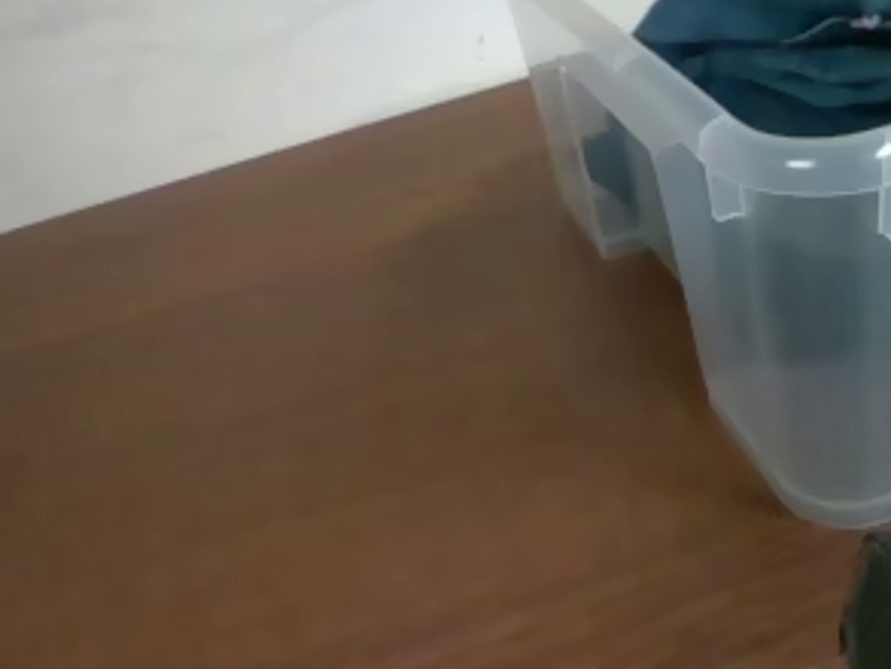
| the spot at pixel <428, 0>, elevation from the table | 0.06 m. |
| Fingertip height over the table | 0.17 m. |
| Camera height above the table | 0.25 m. |
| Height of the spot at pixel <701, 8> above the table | 0.12 m. |
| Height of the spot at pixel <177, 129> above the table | 0.03 m. |
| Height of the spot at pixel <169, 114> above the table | 0.04 m. |
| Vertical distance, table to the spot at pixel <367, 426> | 0.00 m. |
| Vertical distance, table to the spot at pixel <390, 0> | 0.07 m. |
